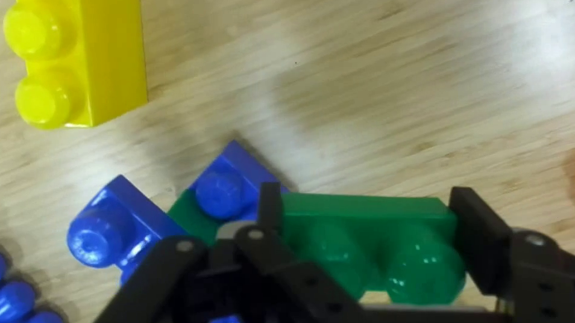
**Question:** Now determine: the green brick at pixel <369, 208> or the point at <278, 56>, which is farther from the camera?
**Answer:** The point at <278, 56>.

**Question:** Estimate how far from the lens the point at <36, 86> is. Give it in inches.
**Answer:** 7.9 inches.

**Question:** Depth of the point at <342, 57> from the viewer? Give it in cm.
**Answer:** 27.6 centimetres.

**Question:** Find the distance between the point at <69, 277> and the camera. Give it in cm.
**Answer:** 34.1 centimetres.

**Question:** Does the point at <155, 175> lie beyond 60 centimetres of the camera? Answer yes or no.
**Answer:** No.

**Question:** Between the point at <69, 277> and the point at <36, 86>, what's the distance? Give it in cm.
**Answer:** 19.4 centimetres.

